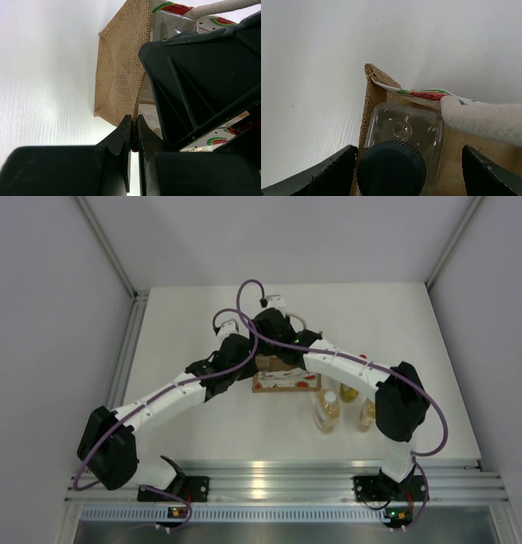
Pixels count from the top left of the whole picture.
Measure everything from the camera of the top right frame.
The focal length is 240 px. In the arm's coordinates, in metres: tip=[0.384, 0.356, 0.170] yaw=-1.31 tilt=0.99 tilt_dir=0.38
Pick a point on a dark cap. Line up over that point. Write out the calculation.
Dark cap: at (392, 174)
Where the gripper would land: (407, 149)
Offset right in the picture ≈ -0.002 m
Offset up in the picture ≈ -0.012 m
Picture right, in the arm's axes = (cos(yaw), sin(yaw)) = (cos(-1.31), sin(-1.31)) = (0.258, -0.966)
Picture up, in the arm's axes = (-sin(yaw), cos(yaw)) = (0.966, 0.258)
Move = offset right × picture right + offset up × picture up = -0.002 × (0.258, -0.966) + (-0.012) × (0.966, 0.258) = (-0.012, -0.001) m
Target = tip + move = (0.384, 0.356) + (-0.012, -0.001) = (0.372, 0.355) m
Distance to move = √((-0.012)² + (-0.001)²) = 0.012 m
Lined up already (within 0.02 m)? 0.012 < 0.02, so yes
